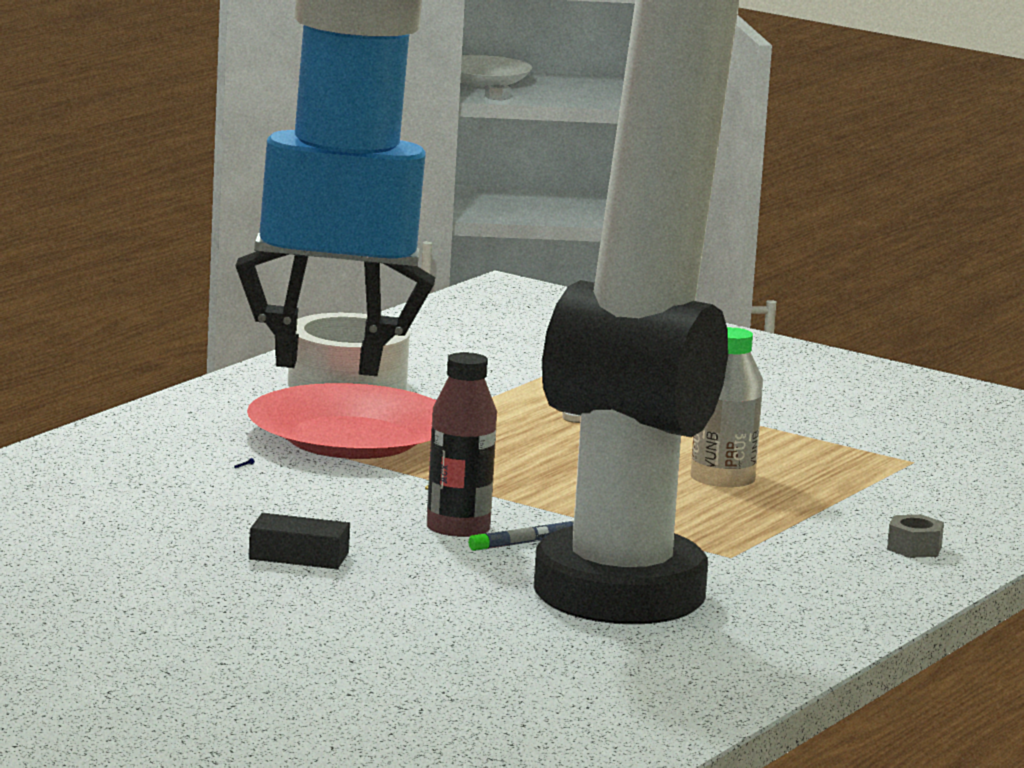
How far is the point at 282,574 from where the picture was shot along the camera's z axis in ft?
9.383

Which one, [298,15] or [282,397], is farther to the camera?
[282,397]

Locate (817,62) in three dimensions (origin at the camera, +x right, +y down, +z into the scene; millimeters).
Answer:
(584, -614, 7624)

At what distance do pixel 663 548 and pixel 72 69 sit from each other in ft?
14.862

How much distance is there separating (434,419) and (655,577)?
0.245 m

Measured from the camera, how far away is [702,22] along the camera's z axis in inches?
107.95

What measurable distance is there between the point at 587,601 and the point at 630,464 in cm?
10.1

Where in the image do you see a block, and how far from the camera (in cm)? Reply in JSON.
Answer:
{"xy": [299, 540], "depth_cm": 287.4}

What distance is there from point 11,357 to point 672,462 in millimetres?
2813

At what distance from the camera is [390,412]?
3.212 metres

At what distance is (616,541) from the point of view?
280.8 cm

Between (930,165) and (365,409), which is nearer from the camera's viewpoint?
(365,409)

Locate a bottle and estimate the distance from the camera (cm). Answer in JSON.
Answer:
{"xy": [462, 450], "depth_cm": 293.9}

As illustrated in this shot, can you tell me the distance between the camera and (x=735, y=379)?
121.36 inches

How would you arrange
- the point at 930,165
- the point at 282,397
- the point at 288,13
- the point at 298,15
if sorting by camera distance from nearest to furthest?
the point at 298,15
the point at 282,397
the point at 288,13
the point at 930,165

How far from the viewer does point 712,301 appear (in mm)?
4500

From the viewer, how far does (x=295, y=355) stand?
7.733ft

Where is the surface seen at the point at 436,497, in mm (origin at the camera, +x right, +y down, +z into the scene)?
(-56, 84, 2958)

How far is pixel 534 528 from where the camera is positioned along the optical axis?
9.689 ft
